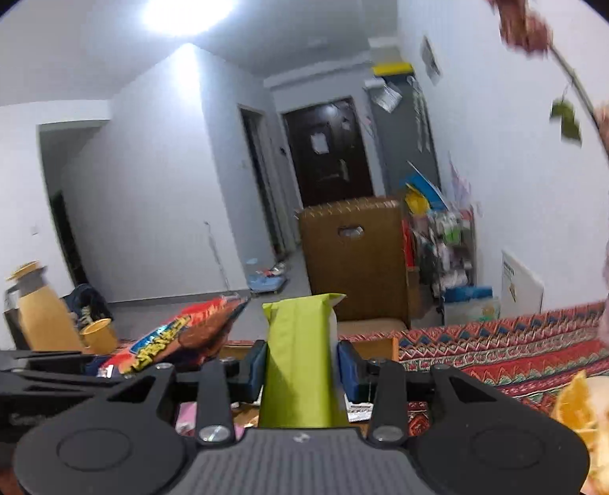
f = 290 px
Between point <428, 189> and the green packet @ <298, 360>, the one more in the foreground is the green packet @ <298, 360>.
The picture puts point <348, 71> at a depth of 4.0m.
Point <428, 189> and the green packet @ <298, 360> are 2.4m apart.
Along the camera's viewing axis, point <426, 348> is 0.4m out.
The estimated distance from point <348, 71> to point <436, 123> is 2.5m.
